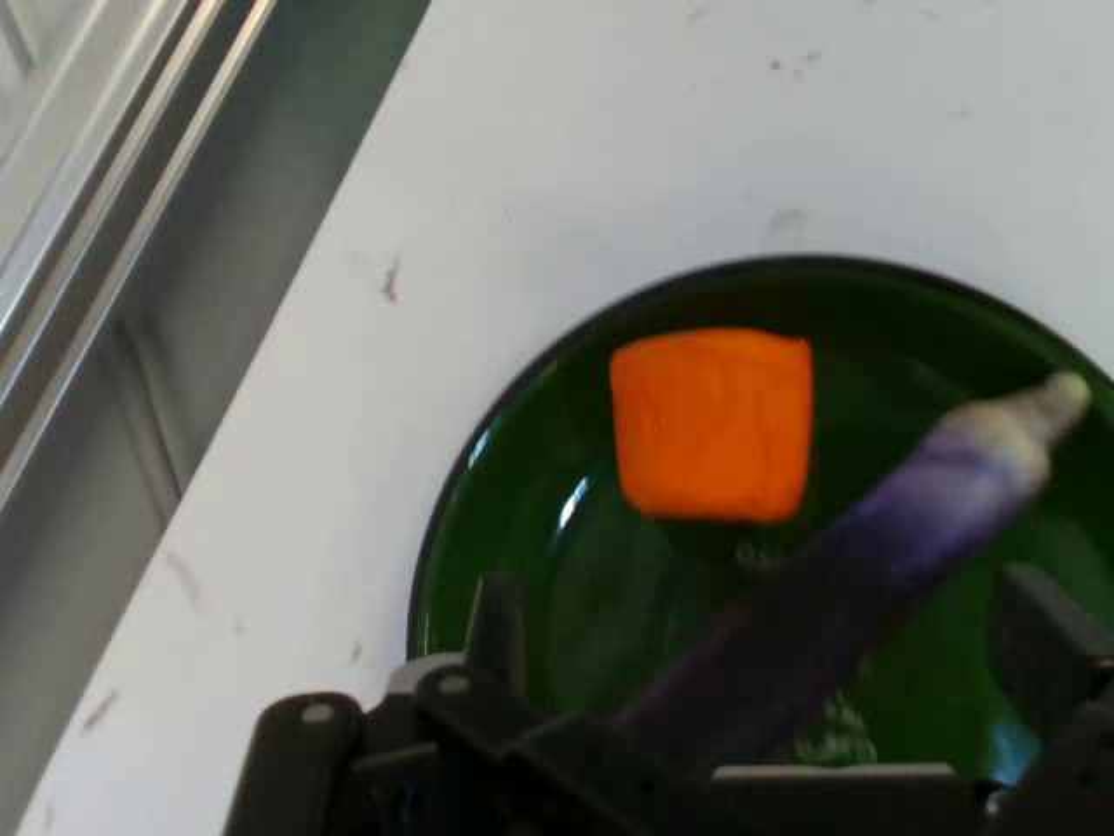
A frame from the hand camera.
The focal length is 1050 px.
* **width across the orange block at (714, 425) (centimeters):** 6
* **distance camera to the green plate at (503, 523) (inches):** 14
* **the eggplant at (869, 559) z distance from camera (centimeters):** 29
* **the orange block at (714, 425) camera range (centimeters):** 29
